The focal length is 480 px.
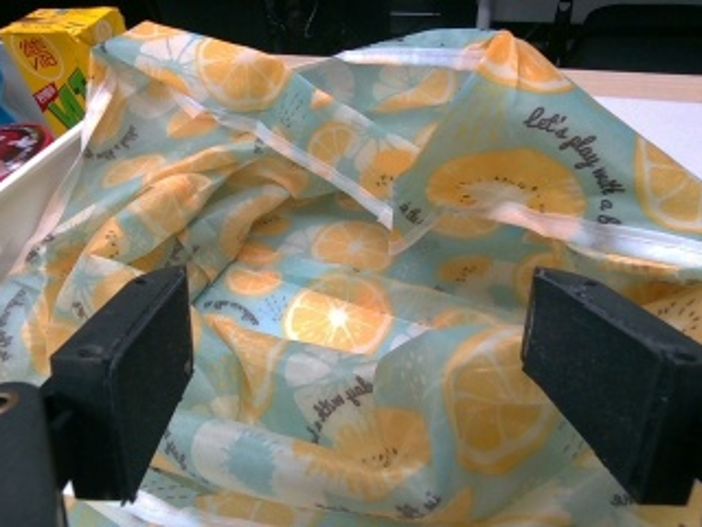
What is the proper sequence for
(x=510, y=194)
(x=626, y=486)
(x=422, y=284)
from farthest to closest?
(x=422, y=284), (x=510, y=194), (x=626, y=486)

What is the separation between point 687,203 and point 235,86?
0.629 feet

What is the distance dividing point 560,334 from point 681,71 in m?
0.998

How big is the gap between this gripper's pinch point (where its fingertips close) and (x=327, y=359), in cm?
4.9

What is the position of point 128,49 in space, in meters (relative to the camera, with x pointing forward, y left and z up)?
(0.233, 0.113, 0.109)

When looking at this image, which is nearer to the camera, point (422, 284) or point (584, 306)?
point (584, 306)

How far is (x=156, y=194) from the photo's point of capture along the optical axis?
0.213 meters

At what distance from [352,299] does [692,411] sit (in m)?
0.182

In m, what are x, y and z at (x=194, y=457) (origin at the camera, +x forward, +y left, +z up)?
(0.138, 0.047, -0.058)

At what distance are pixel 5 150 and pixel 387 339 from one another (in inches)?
8.55

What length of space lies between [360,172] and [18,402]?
0.187 m

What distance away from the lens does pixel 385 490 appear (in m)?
0.111

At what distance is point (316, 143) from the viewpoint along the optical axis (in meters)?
0.232

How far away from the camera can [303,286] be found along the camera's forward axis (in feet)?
0.830

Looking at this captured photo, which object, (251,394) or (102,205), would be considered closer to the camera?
(251,394)

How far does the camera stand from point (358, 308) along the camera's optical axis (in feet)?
0.794

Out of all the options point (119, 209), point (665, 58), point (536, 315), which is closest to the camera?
point (536, 315)

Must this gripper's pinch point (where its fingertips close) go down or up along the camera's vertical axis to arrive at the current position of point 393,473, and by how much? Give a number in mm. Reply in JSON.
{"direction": "down", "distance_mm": 43}

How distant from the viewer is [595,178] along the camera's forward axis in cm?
14.3

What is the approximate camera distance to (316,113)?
0.748ft

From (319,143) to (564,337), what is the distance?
0.556 ft

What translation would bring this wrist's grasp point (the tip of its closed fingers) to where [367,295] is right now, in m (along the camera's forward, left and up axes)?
(0.133, -0.008, -0.010)

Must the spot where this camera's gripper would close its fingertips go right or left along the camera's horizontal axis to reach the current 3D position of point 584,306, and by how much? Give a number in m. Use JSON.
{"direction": "right", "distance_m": 0.039}

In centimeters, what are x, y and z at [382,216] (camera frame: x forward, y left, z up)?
(23.3, -1.5, 2.3)

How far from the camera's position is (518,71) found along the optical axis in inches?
5.73

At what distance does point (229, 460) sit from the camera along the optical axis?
5.21 inches

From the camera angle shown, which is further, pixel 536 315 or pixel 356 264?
pixel 356 264
